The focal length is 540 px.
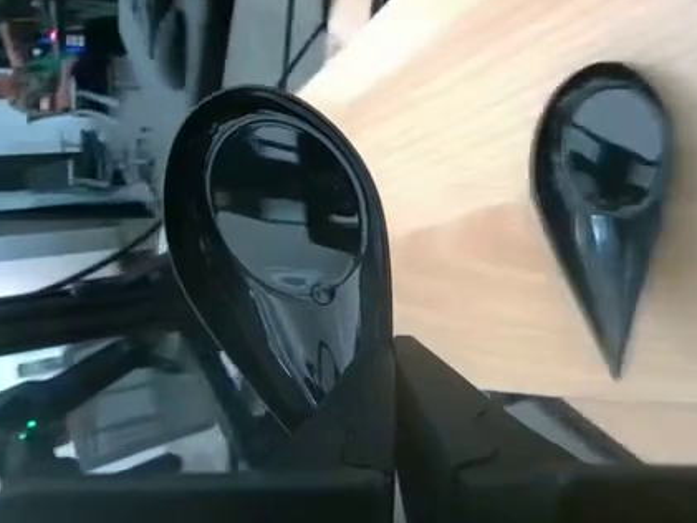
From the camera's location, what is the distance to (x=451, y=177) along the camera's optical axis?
248 mm

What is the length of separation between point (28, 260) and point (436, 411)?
5316mm

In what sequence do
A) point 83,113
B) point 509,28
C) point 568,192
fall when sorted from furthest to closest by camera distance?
1. point 83,113
2. point 509,28
3. point 568,192

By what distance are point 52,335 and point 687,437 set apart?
393 mm

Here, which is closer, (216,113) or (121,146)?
(216,113)

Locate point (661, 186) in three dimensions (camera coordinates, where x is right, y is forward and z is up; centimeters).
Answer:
(9.6, 16.5, 2.3)

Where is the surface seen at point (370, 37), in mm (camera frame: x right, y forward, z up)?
(11, 285, 119)

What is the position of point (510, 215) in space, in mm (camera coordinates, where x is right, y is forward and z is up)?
(66, 221, 19)

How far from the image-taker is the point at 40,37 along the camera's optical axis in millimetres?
3441

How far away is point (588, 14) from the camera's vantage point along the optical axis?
0.596 feet

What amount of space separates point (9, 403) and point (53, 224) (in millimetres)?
4536

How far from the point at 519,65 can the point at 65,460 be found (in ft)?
2.017

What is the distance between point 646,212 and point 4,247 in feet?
17.333

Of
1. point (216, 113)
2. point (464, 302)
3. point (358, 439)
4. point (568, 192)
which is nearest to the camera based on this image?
point (358, 439)

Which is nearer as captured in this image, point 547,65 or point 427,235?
point 547,65

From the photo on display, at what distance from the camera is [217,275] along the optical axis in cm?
13.5

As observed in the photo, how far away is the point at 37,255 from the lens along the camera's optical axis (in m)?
4.614

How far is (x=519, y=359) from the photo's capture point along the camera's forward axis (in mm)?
230

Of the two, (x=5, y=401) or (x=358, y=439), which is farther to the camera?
(x=5, y=401)

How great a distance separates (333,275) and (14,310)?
1.151 feet

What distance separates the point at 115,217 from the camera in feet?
15.581

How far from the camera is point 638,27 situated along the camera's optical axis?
16.8 cm

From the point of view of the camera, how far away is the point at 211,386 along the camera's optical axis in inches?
26.77
